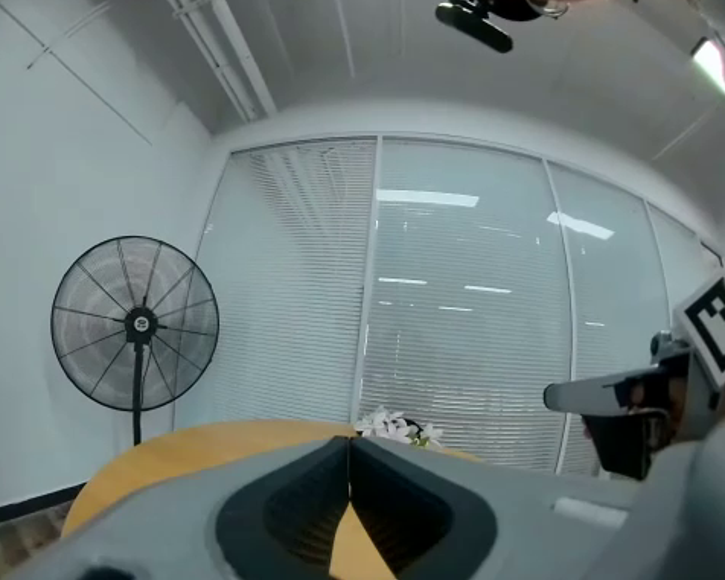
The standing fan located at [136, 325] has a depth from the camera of 749 mm.
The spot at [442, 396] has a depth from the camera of 964 mm.
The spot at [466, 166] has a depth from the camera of 1320 mm.
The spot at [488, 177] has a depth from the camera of 1289 mm.
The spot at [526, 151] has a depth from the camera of 1330 mm.
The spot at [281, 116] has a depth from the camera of 1593 mm.
